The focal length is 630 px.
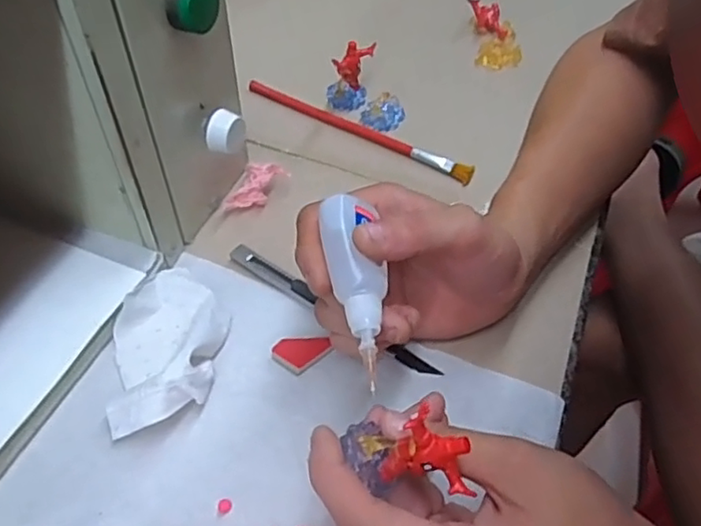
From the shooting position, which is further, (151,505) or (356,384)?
(356,384)

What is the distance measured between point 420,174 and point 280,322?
158 mm

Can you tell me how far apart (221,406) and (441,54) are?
1.246ft

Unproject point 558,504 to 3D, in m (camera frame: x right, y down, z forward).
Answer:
(0.081, 0.093, 0.244)

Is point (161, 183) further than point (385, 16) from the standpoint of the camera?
No

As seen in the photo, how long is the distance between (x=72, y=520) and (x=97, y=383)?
7.2 centimetres

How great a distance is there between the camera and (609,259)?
596mm

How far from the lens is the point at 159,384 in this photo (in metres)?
0.318

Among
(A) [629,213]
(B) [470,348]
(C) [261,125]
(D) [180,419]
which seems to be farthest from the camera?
(A) [629,213]

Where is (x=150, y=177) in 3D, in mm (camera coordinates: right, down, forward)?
(-110, -47, 348)

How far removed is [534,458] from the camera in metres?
0.260

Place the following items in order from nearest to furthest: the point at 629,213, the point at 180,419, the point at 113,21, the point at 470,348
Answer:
the point at 113,21 < the point at 180,419 < the point at 470,348 < the point at 629,213

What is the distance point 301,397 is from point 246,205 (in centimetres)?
14.7

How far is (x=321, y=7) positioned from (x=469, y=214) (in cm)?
41.9

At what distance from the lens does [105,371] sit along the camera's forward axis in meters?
0.352

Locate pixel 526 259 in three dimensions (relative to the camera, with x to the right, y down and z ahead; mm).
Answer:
(96, -2, 344)

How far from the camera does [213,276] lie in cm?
39.0

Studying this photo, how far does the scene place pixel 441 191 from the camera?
0.449 metres

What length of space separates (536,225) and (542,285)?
0.054 metres

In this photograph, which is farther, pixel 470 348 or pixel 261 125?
pixel 261 125

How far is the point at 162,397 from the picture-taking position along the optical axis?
31.8 centimetres

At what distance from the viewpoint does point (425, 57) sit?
56.5cm

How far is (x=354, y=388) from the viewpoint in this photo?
0.347 metres
